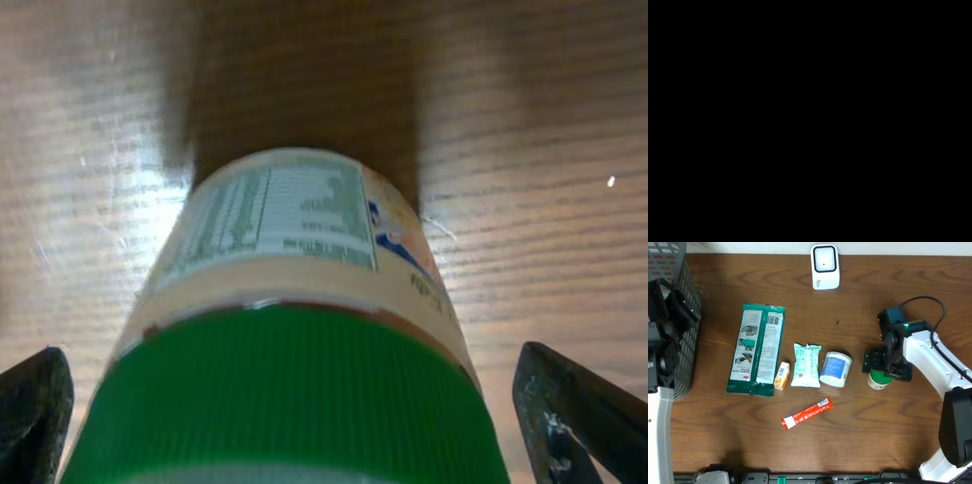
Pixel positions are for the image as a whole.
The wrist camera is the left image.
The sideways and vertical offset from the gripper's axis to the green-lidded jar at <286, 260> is zero centimetres right and three centimetres up.
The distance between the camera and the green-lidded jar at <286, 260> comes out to eight centimetres.
